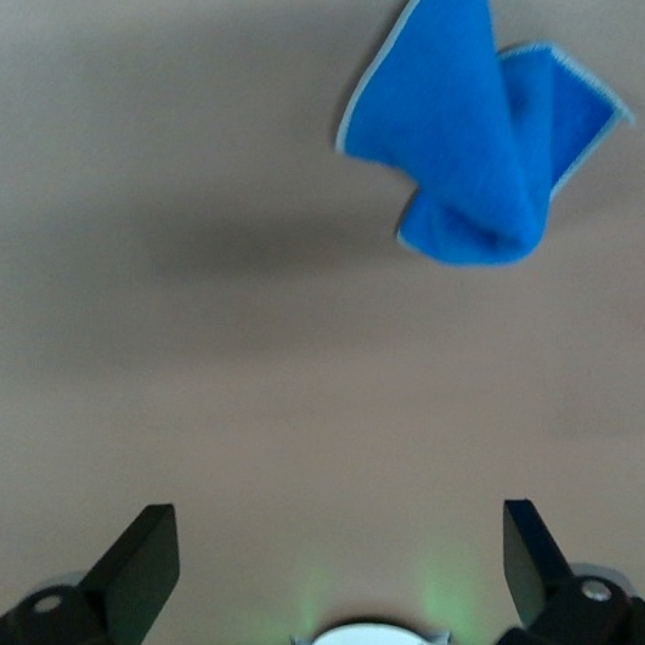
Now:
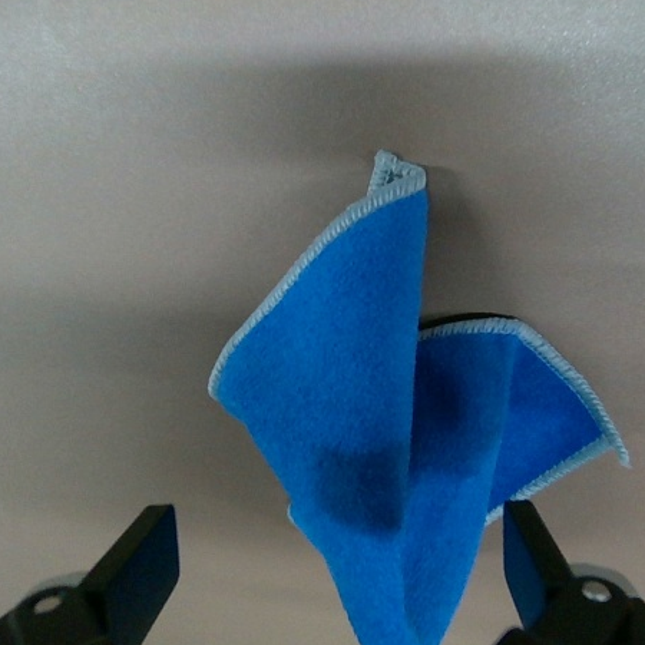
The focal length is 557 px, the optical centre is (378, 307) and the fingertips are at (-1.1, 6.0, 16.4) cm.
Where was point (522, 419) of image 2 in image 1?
[558, 121]
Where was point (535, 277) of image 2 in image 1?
[557, 5]
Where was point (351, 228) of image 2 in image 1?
out of view
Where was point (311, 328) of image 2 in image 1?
[428, 52]
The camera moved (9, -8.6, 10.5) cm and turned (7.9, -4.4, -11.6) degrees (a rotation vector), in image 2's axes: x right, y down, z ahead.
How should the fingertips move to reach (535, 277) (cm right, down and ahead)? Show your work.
In image 1: (557, 5)
Lens distortion: small
With the camera's turn undone = (557, 5) rotated by (-7.9, 4.4, 11.6) degrees = (642, 134)
Disparity in y = 134 − 277 = -143 px
Pixels from centre = 134 − 307 = -173 px
Depth = (focal length × move down − pixels from centre × move ahead) ÷ disparity = (557 × (-8.6) − (-173) × 10.5) ÷ (-143) = (-4790.2 − (-1816.5)) ÷ (-143) = -2973.7 ÷ (-143) = 20.8 cm
Right of the camera = (x − centre x) × depth ÷ focal length = (535 − 378) × 20.8 ÷ 557 = 5.9 cm
Down from the camera = (y − centre y) × depth ÷ focal length = (277 − 307) × 20.8 ÷ 557 = -1.1 cm
Offset = (right, down, depth) − fingertips = (5.9, -1.1, 20.8) − (-1.1, 6.0, 16.4) = (7.0, -7.1, 4.4) cm
Between the fingers? no
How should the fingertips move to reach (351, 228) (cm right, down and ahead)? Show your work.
In image 1: out of view, so can't triangulate
Estimated depth ≈ 18.5 cm
Right of the camera = (x − centre x) × depth ÷ focal length = (351 − 378) × 18.5 ÷ 557 = -0.9 cm
Down from the camera = (y − centre y) × depth ÷ focal length = (228 − 307) × 18.5 ÷ 557 = -2.6 cm
Offset = (right, down, depth) − fingertips = (-0.9, -2.6, 18.5) − (-1.1, 6.0, 16.4) = (0.2, -8.6, 2.1) cm
Between the fingers? no
